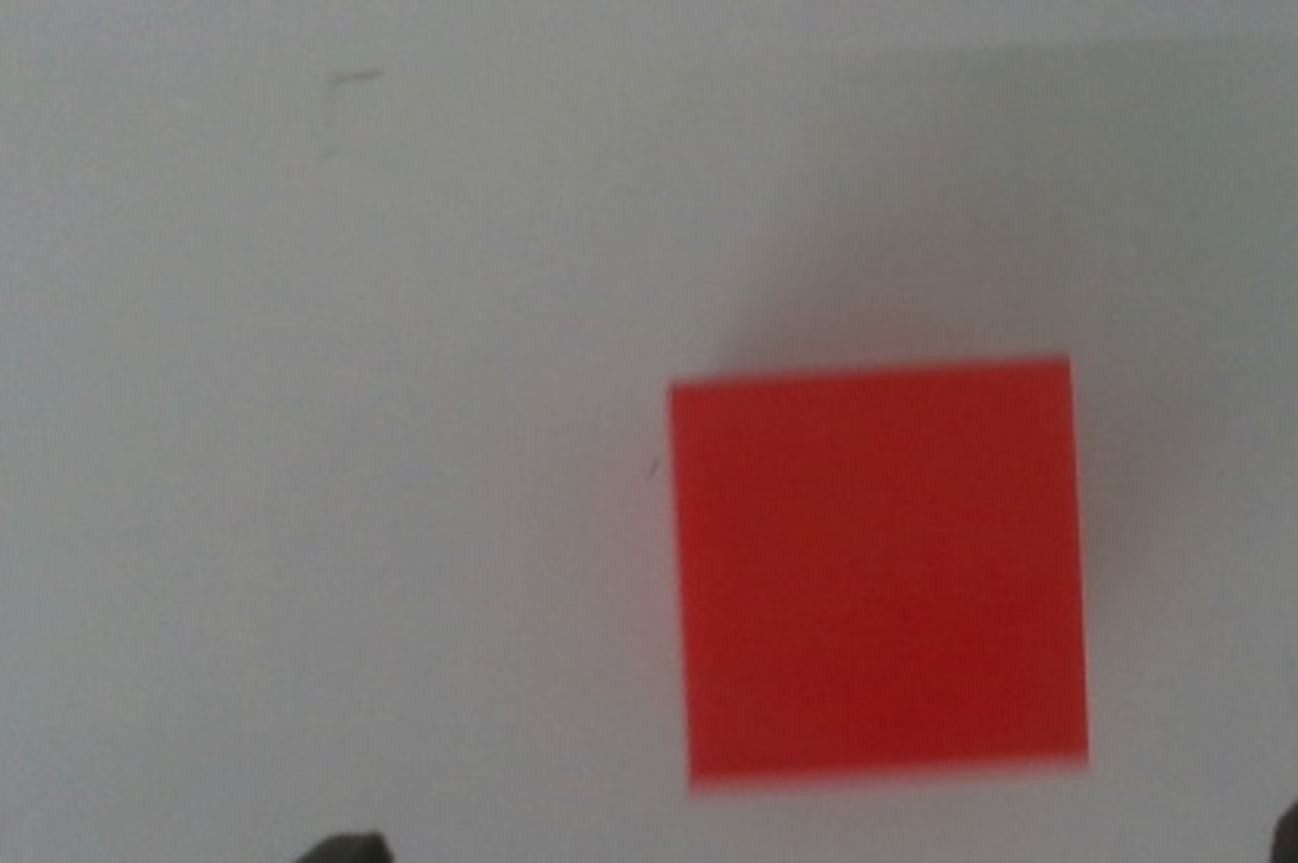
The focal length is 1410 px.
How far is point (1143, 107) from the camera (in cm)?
22.9
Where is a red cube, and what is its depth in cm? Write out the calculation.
Location: (880, 570)
Opposite edges: (676, 585), (1081, 559)
Size in the image = sqrt((1081 - 676)**2 + (585 - 559)**2) = 406 px
Real size ~ 4.9 cm
Depth = focal length * real size / size in the image = 1410 * 4.9 / 406 = 17.0 cm
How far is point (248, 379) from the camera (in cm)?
22.2
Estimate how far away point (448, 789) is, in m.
0.225
